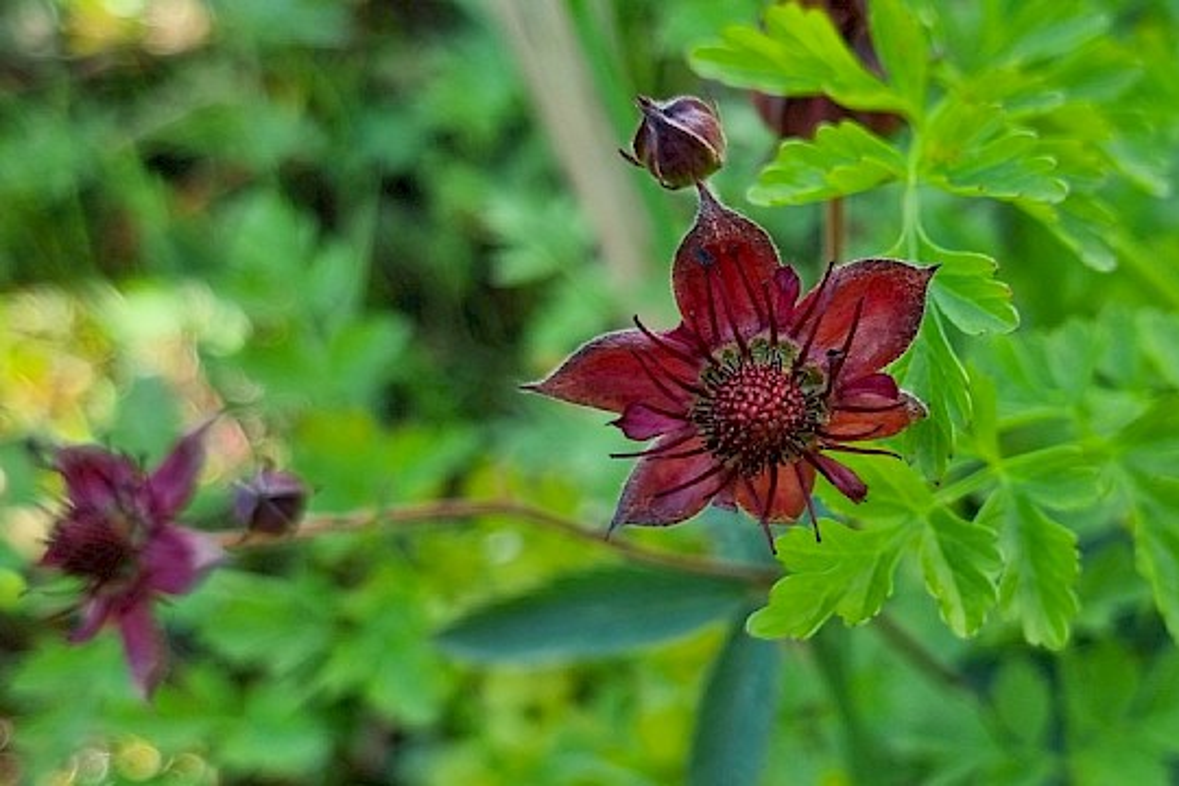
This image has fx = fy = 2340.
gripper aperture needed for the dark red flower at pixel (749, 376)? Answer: 1.0in
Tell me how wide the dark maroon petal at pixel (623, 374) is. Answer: 0.2in
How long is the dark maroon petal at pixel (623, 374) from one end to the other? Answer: 0.5in
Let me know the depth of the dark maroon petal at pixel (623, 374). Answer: 6.8in
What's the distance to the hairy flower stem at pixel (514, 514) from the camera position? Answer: 8.2in
